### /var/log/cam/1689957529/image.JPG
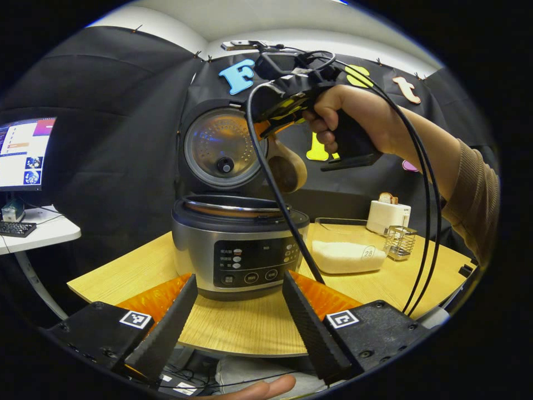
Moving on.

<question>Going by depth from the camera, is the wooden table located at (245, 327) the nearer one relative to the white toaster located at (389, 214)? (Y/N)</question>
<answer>Y.</answer>
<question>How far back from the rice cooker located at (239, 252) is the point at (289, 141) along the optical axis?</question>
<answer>Something like 57.8 centimetres.</answer>
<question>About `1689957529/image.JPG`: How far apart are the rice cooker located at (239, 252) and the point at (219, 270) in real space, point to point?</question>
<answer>Just about 3.2 centimetres.</answer>
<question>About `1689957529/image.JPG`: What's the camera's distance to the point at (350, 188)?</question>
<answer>About 74.1 centimetres.</answer>
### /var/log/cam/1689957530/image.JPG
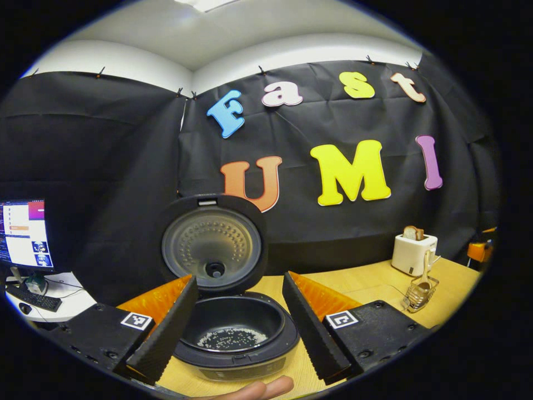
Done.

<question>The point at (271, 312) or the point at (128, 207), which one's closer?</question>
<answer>The closer one is the point at (271, 312).</answer>
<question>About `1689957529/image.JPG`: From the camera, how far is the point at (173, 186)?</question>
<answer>Roughly 82.0 centimetres.</answer>
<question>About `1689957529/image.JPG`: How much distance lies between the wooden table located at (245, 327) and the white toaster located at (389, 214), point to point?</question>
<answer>66.8 centimetres</answer>
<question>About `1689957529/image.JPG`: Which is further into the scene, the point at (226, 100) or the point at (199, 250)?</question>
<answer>The point at (226, 100) is further away.</answer>
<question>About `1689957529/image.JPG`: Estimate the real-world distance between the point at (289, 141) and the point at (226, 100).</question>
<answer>roughly 50.0 centimetres</answer>
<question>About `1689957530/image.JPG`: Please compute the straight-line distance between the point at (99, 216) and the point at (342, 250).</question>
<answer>approx 106.3 centimetres</answer>
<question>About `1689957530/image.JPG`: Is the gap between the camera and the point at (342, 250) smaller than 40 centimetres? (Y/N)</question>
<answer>N.</answer>
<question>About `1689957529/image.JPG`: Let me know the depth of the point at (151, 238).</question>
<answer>Close to 73.3 centimetres.</answer>
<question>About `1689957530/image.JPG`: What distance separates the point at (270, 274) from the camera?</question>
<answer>The camera is 70.5 centimetres from the point at (270, 274).</answer>
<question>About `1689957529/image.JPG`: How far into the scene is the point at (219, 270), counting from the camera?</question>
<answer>Maybe 17.2 centimetres.</answer>
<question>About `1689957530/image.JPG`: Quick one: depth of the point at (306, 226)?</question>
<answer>About 67.4 centimetres.</answer>
